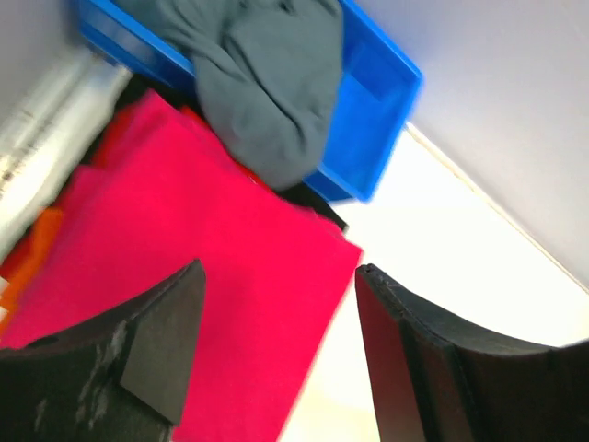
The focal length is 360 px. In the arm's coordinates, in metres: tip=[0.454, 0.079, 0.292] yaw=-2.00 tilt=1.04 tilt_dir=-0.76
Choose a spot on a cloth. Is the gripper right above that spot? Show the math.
Cloth: pixel (170, 202)
Spot straight below the gripper: (190, 263)
Error right in the image ≈ -0.017 m
Error up in the image ≈ 0.047 m
Image right, in the arm's axes = (cos(yaw), sin(yaw)) = (cos(-2.00), sin(-2.00)) = (-0.416, -0.909)
Image up, in the arm's axes = (-sin(yaw), cos(yaw)) = (0.909, -0.416)
Move = error right · image right + error up · image up = -0.017 · (-0.416, -0.909) + 0.047 · (0.909, -0.416) = (0.050, -0.004) m
Goal = tip + move = (0.454, 0.079) + (0.050, -0.004) = (0.504, 0.075) m
Distance to move = √(0.050² + (-0.004)²) = 0.050 m
Lined up (within 0.02 m)? 0.050 ≥ 0.02, so no
